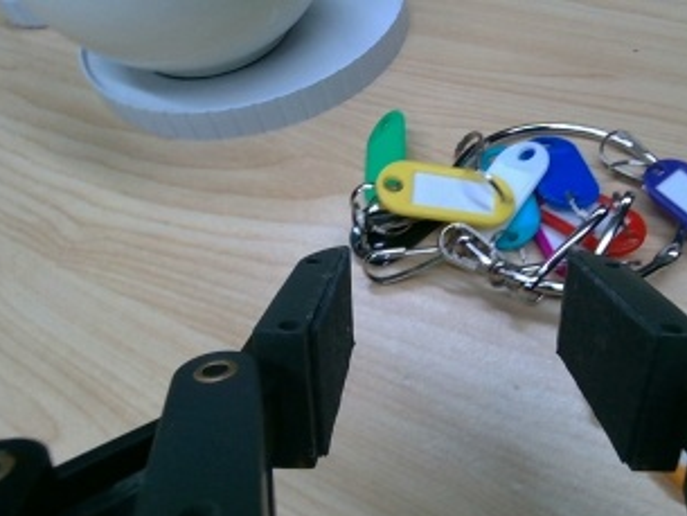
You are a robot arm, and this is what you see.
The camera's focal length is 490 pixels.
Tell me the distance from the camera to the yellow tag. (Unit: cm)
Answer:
~16.6 cm
